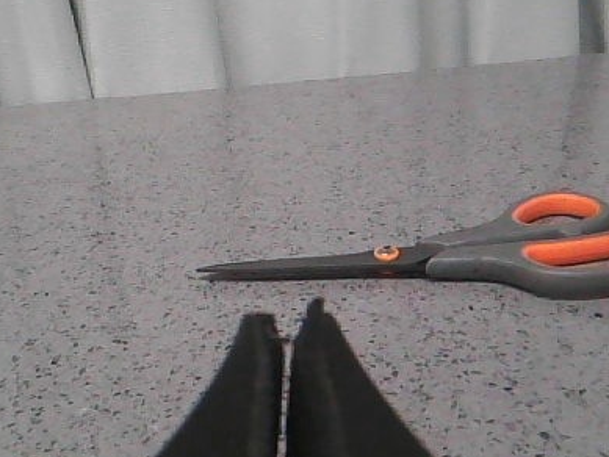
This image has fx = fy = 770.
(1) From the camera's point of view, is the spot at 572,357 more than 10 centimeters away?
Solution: yes
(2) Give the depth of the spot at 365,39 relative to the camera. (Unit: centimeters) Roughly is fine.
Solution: Its depth is about 59 centimeters.
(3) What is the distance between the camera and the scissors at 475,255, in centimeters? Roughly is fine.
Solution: Estimated at 32 centimeters.
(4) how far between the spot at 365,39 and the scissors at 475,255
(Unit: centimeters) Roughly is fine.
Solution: Best guess: 32 centimeters.
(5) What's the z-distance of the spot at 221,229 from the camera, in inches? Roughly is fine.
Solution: Somewhere near 15 inches.
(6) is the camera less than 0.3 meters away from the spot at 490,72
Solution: no
